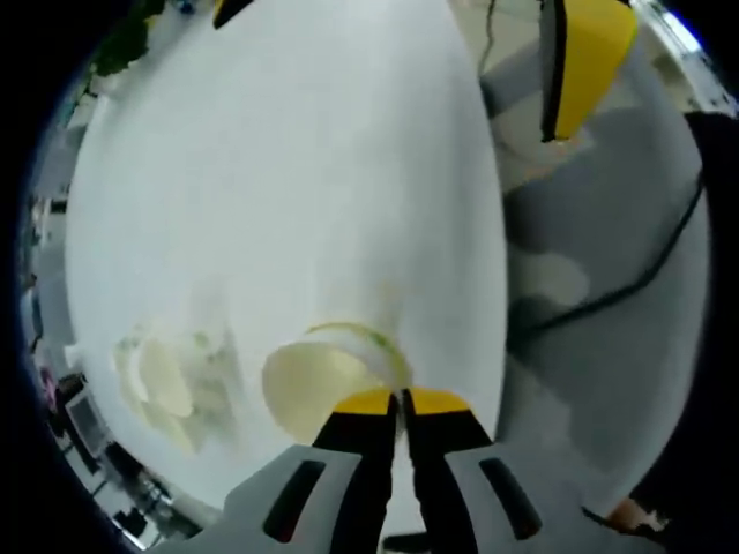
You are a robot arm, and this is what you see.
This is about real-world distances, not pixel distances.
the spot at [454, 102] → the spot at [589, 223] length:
16.0 cm
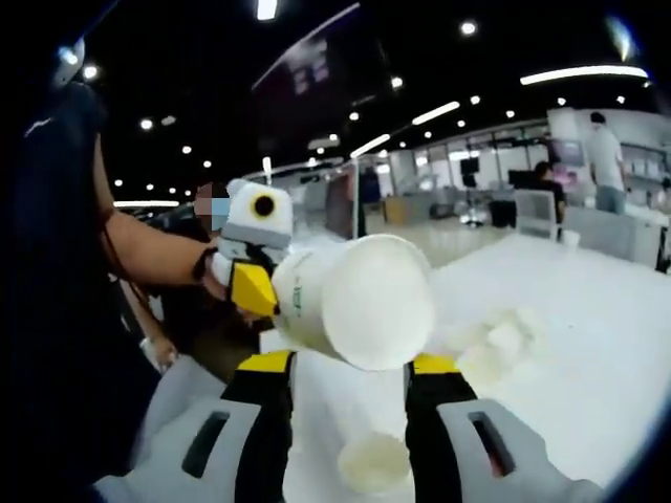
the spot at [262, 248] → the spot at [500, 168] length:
550.4 cm
